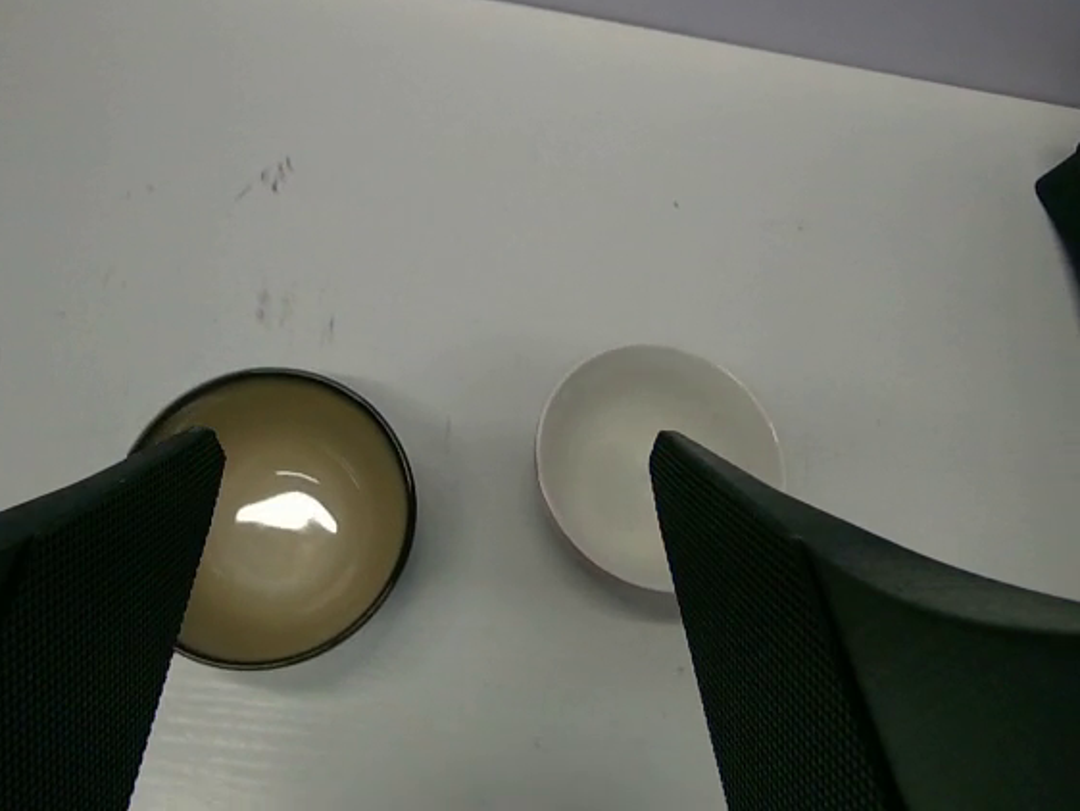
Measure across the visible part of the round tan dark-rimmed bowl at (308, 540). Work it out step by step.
Physical size ~ 12.1 cm
Edges: (252, 369), (315, 654)
Size in pixels = sqrt((315 - 252)**2 + (654 - 369)**2) = 292 px
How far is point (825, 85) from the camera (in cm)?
52.0
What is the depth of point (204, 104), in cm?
46.0
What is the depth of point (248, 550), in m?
0.353
